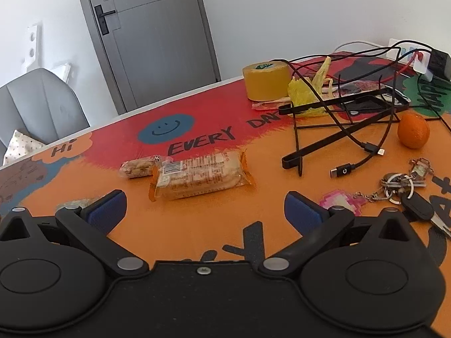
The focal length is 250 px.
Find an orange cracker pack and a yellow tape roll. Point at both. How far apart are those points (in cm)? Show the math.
Orange cracker pack: pixel (200, 176), depth ≈ 23.2 cm
Yellow tape roll: pixel (265, 80), depth ≈ 37.1 cm
Gap in the image plane ≈ 15.7 cm
Depth gap = 37.1 - 23.2 = 13.9 cm
Straight-line distance = √(gap in the image plane² + depth gap²) = √(15.7² + 13.9²) = 21.0 cm
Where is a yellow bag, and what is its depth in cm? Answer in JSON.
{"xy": [306, 93], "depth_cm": 32.0}
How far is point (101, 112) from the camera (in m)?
1.815
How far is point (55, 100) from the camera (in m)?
0.810
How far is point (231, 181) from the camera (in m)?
0.232
